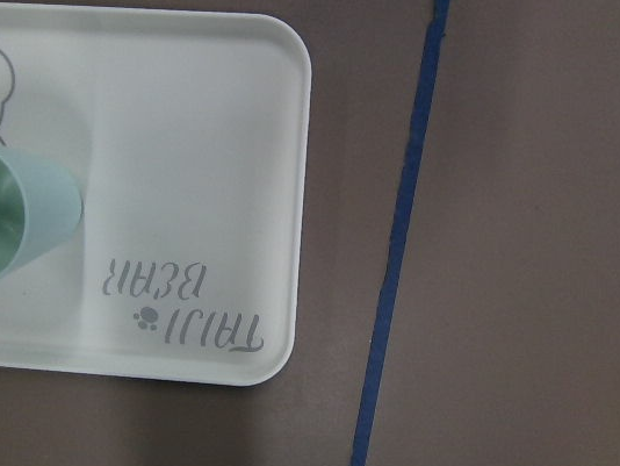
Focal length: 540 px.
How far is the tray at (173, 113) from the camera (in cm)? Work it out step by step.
Real size ≈ 22.3 cm
Edges: (100, 373), (116, 9)
Size in the image = √((116 - 100)² + (373 - 9)²) = 364 px
Depth = focal length · real size / size in the image = 540 · 22.3 / 364 = 33.1 cm
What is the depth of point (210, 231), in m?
0.332
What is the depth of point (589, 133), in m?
0.317
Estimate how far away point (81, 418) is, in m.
0.353
